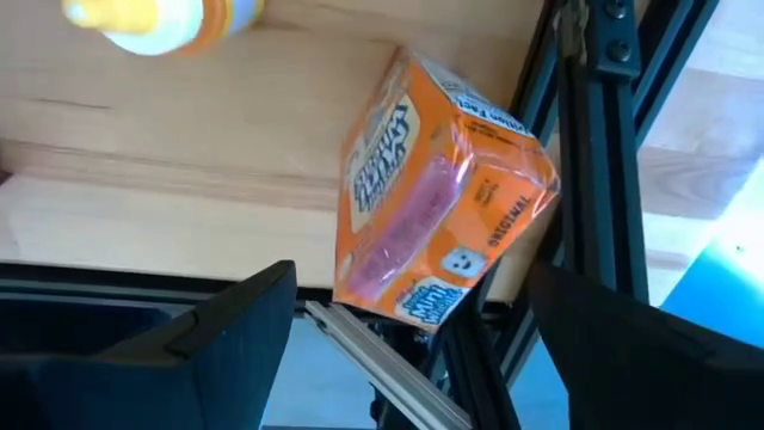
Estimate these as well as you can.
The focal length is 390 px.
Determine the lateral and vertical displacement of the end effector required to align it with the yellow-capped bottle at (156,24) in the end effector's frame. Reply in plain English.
You'd move 72 mm to the left and 67 mm up.

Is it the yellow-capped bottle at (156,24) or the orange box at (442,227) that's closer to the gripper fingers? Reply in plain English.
Closest is the orange box.

